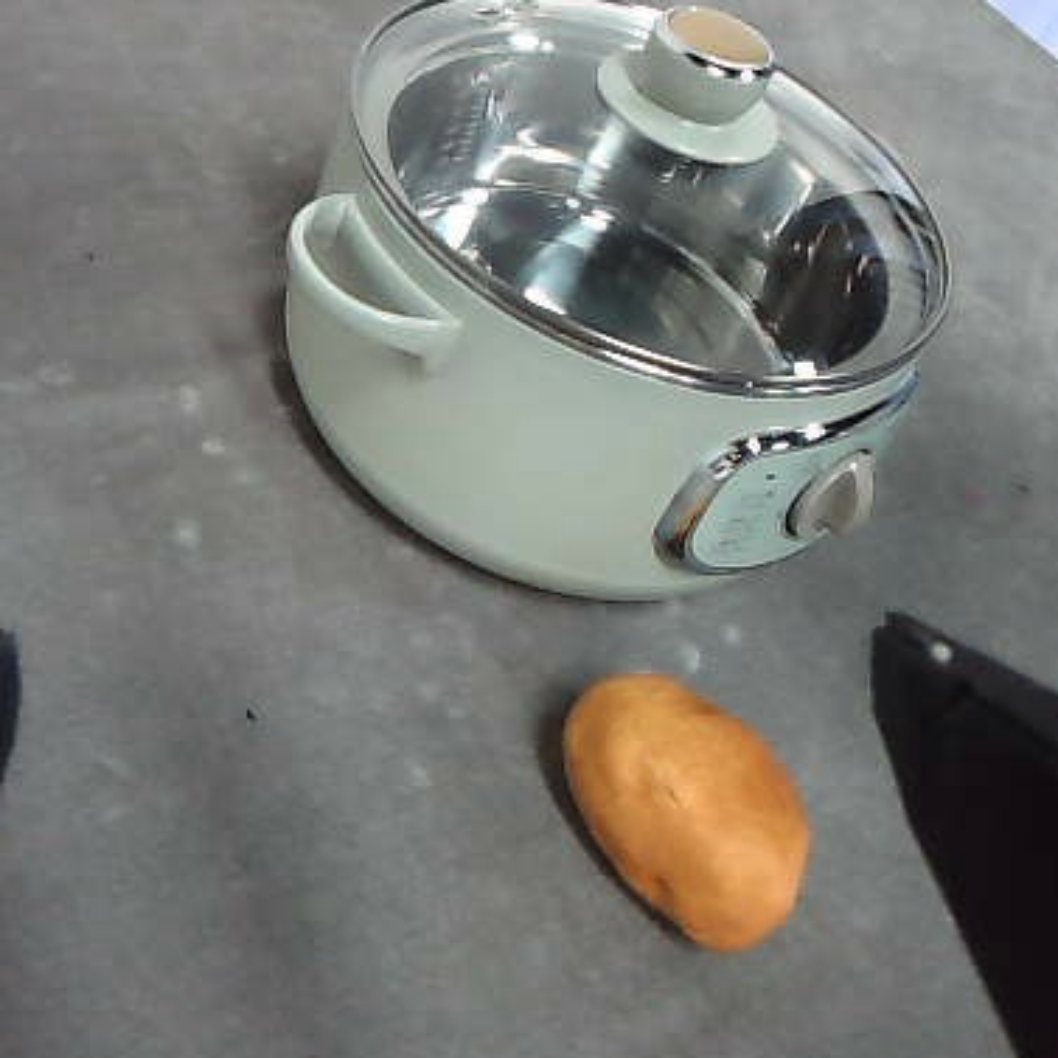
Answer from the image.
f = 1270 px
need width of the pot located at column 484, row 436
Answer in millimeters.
About 227 mm across.
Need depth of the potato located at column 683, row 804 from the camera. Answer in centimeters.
Depth: 40 cm.
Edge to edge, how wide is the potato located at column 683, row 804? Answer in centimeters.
Best guess: 6 cm.
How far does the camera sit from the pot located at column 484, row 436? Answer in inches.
Roughly 17 in from the viewpoint.
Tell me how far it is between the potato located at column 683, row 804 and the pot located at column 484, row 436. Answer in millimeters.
Just about 135 mm.
